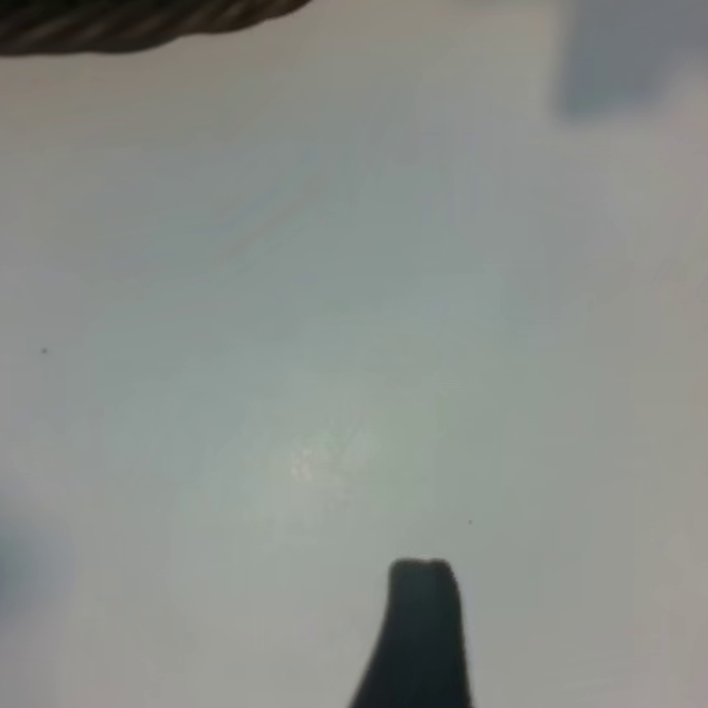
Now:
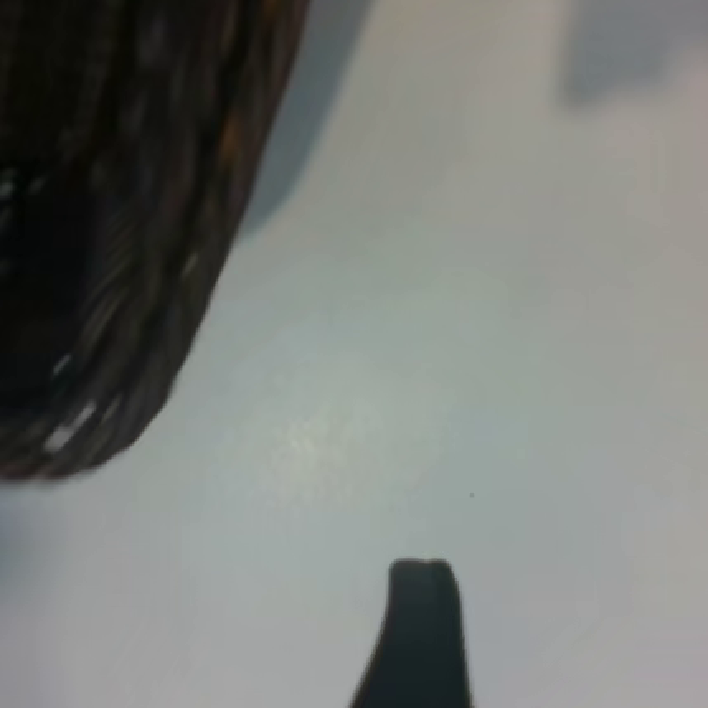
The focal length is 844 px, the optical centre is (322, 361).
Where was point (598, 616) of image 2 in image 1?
[594, 643]
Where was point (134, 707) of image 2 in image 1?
out of view
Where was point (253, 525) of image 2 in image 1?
[251, 552]
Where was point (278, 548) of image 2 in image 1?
[276, 575]
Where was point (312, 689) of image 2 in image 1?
out of view
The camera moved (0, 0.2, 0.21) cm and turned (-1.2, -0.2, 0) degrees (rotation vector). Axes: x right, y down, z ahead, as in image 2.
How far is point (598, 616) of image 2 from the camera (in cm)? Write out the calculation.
Match in image 1: (594, 643)
Lens distortion: small
Without the rotation = (594, 643) rotated by (1.2, 0.2, 0) degrees = (595, 624)
Parallax in y = 624 − 616 = 8 px, too small to triangulate
Estimated depth ≈ 18.1 cm
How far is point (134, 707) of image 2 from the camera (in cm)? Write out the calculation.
Match in image 1: out of view, so can't triangulate
Estimated depth ≈ 19.7 cm
